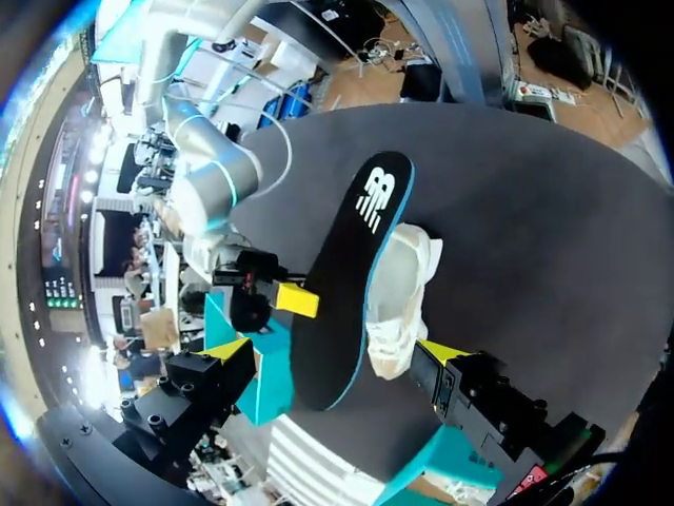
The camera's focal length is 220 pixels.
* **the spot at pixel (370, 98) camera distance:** 133.8 cm.
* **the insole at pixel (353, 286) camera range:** 17.9 cm.
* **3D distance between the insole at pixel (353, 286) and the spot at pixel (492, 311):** 29.6 cm.
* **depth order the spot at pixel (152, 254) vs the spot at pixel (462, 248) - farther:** The spot at pixel (152, 254).
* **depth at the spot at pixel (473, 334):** 32.6 cm.
